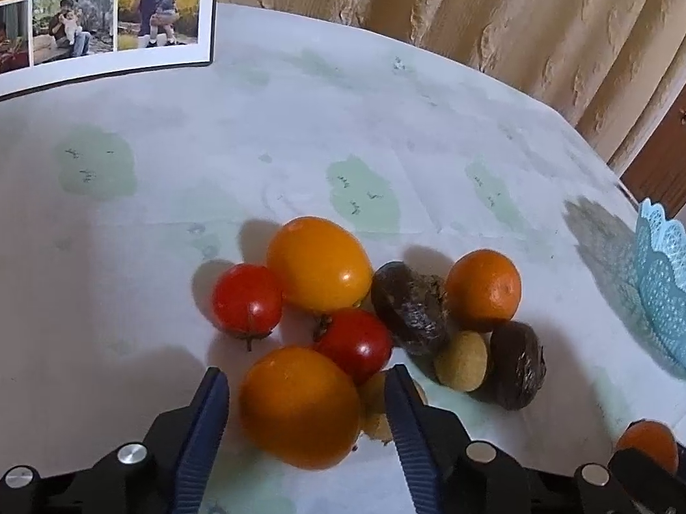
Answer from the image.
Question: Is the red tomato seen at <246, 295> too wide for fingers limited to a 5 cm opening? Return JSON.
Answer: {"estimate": false}

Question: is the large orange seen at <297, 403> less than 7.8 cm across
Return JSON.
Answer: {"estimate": true}

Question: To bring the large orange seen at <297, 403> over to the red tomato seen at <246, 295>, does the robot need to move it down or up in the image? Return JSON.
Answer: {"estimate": "up"}

